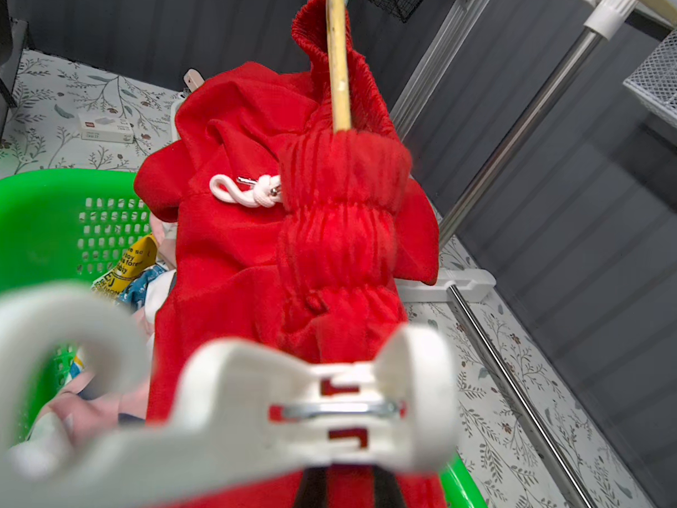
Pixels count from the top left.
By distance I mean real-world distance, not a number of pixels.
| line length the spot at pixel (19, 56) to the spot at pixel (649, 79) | 80.1 cm |
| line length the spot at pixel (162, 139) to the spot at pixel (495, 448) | 55.7 cm |
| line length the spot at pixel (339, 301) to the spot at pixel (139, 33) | 70.5 cm |
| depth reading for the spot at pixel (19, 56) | 49.0 cm |
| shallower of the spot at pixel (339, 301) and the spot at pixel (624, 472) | the spot at pixel (339, 301) |
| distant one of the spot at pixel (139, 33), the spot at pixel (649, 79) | the spot at pixel (139, 33) |
